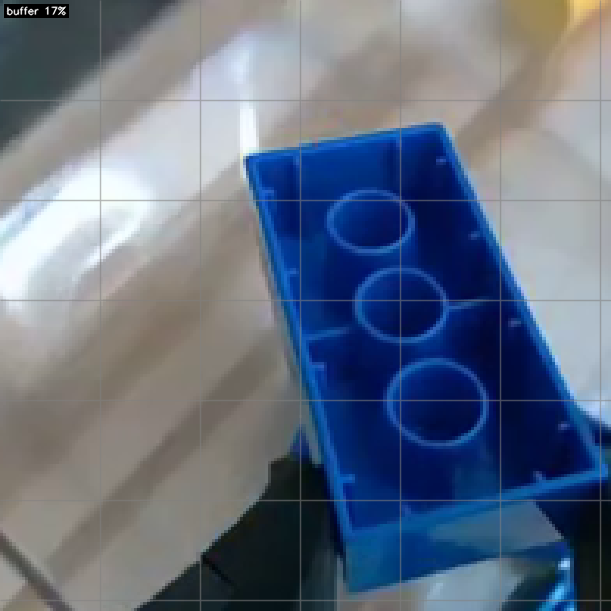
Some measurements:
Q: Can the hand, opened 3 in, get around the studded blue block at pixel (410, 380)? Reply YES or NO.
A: YES
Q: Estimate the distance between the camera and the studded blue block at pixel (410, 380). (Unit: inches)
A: 4 in
